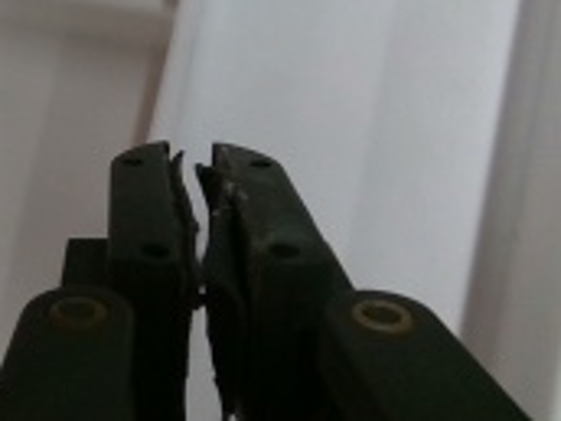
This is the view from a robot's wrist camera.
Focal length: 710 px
[request] hey which is further back, the point at (x=154, y=184) or the point at (x=298, y=269)
[reply] The point at (x=154, y=184)
[request] I want to know how far the point at (x=298, y=269) is from the point at (x=154, y=184).
[reply] Around 0.032 m
[request] Is the point at (x=102, y=331) more than 0.1 m from where the picture was taken?
[reply] No
[request] What is the depth value of the point at (x=383, y=399)?
[reply] Around 0.064 m
[request] How far does the point at (x=141, y=249) lie from the point of view of this shot?
[reply] Around 0.083 m
[request] How far from the point at (x=50, y=331) is the point at (x=383, y=399)?
[reply] Around 0.032 m
